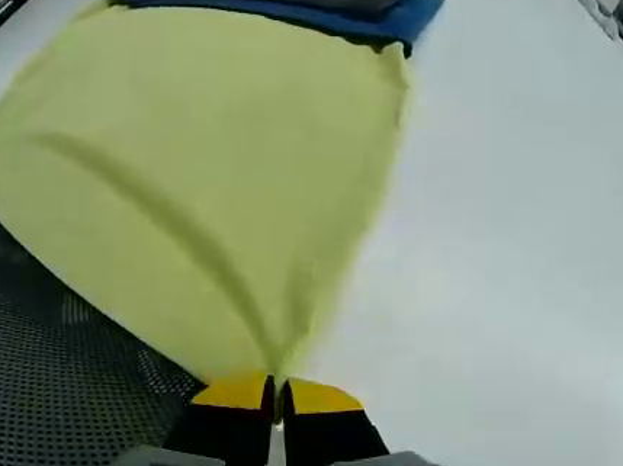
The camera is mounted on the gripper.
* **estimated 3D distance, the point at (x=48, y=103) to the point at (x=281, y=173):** 21.5 cm
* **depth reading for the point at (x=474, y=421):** 12.2 cm
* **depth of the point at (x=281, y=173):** 15.1 cm
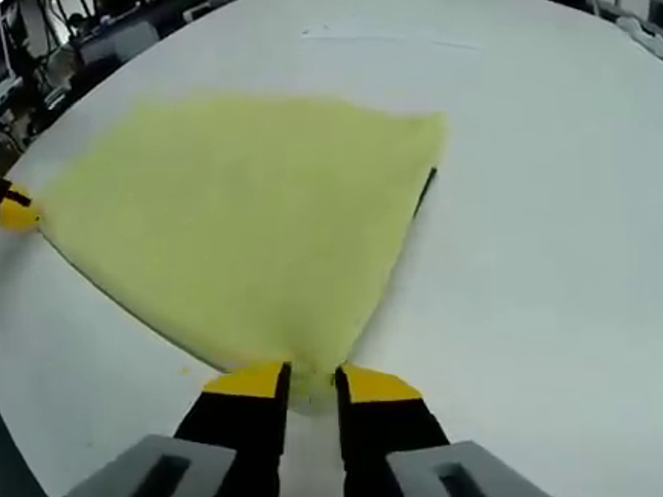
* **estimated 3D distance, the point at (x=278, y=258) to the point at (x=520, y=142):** 20.1 cm
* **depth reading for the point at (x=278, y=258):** 16.6 cm
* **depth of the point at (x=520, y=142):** 21.1 cm
